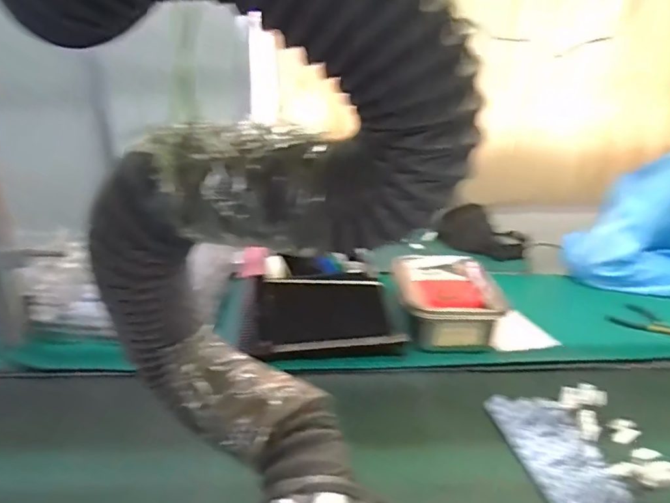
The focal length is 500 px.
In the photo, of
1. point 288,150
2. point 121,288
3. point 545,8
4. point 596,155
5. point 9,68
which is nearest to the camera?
point 288,150

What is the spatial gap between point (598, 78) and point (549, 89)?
0.196 meters

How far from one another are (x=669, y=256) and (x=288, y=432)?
107.3 centimetres

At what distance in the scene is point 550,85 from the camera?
2.360 meters

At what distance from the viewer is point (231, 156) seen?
30.2 cm

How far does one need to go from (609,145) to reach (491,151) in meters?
0.520

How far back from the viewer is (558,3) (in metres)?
2.213

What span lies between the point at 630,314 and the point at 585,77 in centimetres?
164.3

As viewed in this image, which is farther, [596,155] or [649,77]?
[596,155]

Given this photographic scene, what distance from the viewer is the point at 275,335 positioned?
0.796 metres

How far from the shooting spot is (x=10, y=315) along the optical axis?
86.7 cm

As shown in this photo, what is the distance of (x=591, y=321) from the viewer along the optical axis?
998 millimetres

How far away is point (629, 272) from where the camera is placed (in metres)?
1.116

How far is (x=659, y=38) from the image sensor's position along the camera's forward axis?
7.184ft

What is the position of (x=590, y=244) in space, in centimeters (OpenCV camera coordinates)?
(56.3, -1.5, 114.3)

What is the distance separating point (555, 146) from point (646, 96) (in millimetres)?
401

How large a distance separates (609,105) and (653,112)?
0.585ft

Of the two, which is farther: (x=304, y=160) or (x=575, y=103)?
(x=575, y=103)

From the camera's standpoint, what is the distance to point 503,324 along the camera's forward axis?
865mm

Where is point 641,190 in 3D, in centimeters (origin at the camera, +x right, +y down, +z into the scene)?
(64.6, -12.9, 110.2)

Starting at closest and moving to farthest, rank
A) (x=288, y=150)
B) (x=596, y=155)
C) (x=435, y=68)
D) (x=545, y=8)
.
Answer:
(x=435, y=68), (x=288, y=150), (x=545, y=8), (x=596, y=155)

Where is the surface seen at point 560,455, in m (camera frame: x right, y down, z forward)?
(0.280, 0.256, 0.644)

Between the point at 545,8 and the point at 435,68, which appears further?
the point at 545,8
